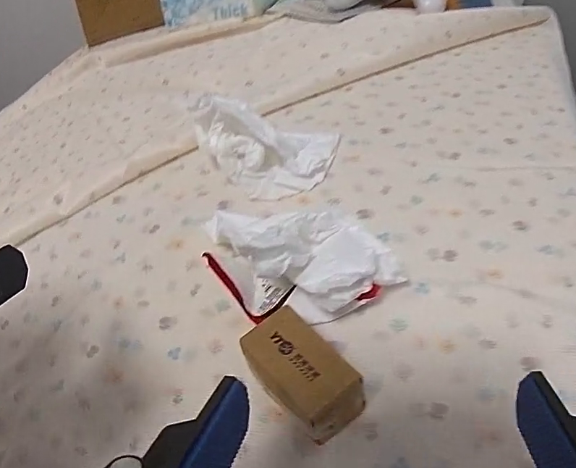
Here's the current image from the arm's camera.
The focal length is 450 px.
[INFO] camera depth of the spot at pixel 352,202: 10.5 in
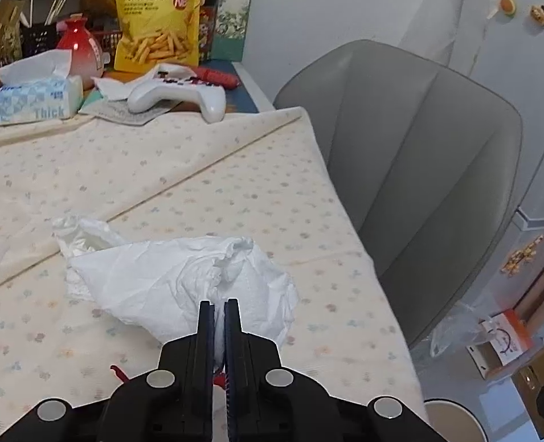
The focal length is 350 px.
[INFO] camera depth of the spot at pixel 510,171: 16.6 in
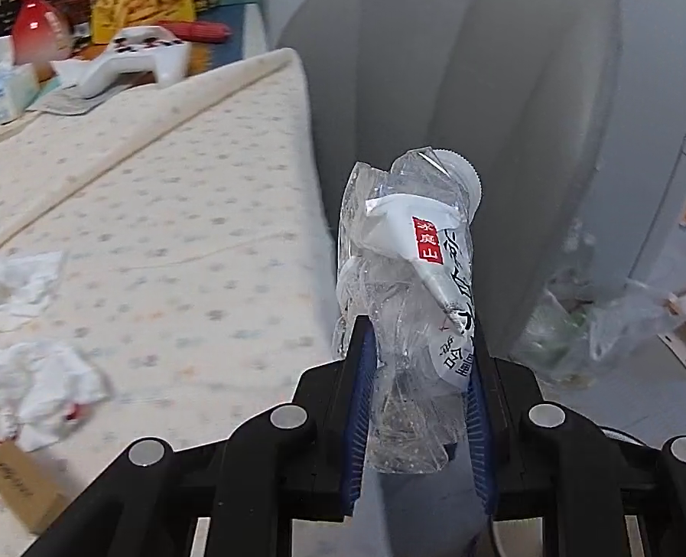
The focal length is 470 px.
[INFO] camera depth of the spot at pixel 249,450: 2.9 in
